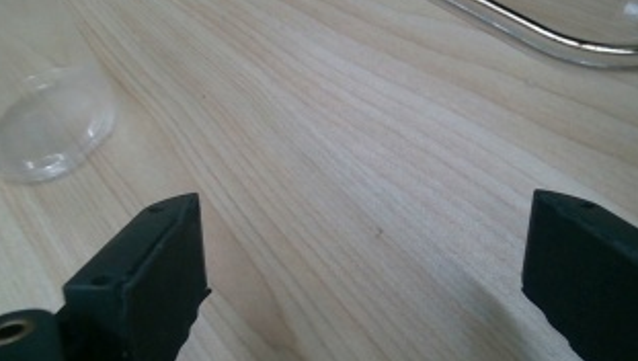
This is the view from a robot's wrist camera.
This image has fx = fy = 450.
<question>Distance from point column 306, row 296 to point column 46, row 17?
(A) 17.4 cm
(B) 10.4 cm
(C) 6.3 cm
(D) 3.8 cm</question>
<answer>A</answer>
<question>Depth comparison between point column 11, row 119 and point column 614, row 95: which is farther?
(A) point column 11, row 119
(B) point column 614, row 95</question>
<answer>A</answer>
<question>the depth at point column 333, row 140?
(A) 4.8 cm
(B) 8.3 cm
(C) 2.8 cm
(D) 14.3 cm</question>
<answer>D</answer>
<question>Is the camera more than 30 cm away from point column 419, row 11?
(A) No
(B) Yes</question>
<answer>A</answer>
